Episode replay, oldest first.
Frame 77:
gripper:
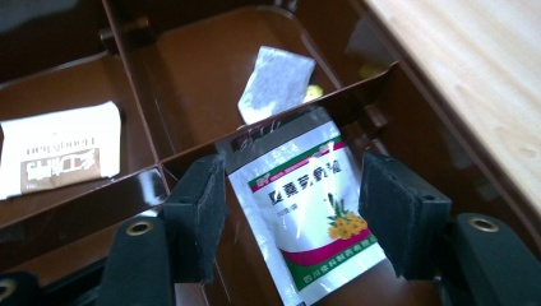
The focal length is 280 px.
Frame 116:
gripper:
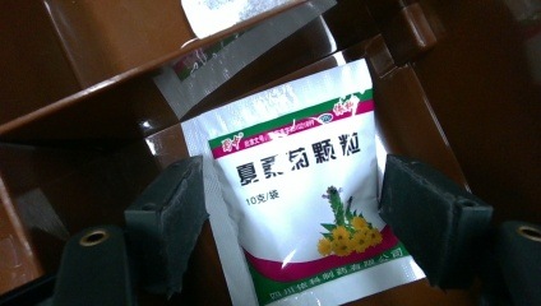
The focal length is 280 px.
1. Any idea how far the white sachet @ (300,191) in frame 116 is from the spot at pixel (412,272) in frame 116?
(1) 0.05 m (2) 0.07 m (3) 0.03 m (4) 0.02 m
1
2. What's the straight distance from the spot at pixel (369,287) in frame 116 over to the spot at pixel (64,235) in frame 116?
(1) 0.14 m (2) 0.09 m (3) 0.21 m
2
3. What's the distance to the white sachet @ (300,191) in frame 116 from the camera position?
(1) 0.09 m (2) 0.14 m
1
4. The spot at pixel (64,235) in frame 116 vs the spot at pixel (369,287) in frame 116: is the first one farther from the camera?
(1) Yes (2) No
2
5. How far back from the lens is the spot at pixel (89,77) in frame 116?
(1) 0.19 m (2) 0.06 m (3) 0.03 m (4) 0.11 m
4
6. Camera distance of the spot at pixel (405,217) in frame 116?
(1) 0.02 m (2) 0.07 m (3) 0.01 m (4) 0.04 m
2
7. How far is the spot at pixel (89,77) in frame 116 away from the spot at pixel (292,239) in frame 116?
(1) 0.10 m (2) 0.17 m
1
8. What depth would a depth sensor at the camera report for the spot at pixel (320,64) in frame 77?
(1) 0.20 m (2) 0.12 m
1
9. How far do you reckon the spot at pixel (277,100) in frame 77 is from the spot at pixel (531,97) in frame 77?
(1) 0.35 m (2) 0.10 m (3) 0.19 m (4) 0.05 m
3
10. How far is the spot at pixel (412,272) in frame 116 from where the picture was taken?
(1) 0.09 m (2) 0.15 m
1
